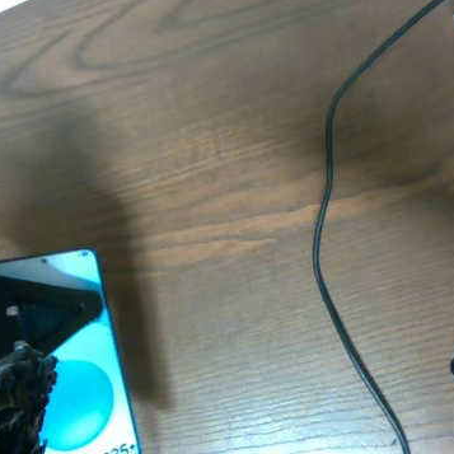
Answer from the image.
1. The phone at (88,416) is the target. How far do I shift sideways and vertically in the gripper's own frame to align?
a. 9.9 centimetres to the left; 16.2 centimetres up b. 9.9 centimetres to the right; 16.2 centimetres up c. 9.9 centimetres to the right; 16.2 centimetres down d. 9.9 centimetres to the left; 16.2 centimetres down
d
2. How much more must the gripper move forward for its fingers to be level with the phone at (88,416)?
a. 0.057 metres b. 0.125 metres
b
